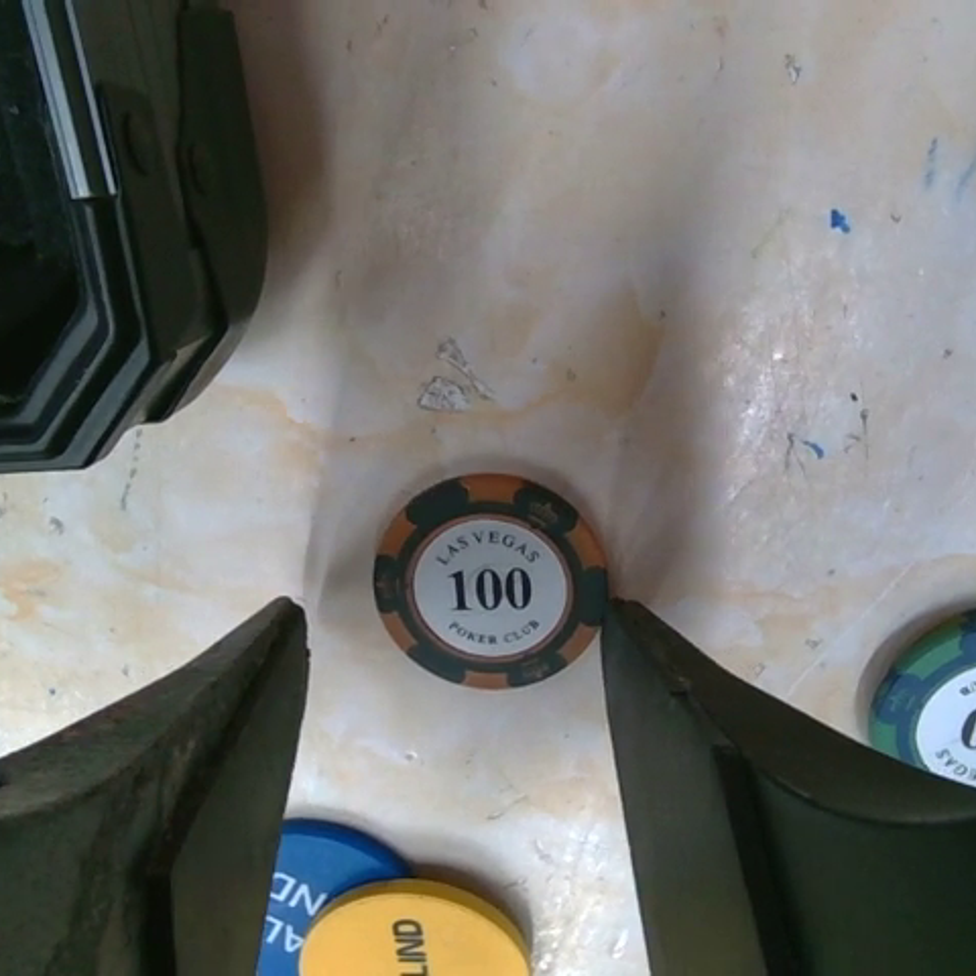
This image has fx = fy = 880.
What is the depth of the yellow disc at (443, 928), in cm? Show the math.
True span ≈ 4.1 cm
Edges: (312, 928), (515, 928)
Span in the image = 515 − 312 = 203 px
Depth = focal length × true span ÷ span in the image = 880 × 4.1 ÷ 203 = 17.8 cm
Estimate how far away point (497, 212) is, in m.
0.13
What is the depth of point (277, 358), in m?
0.14
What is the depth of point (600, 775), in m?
0.17
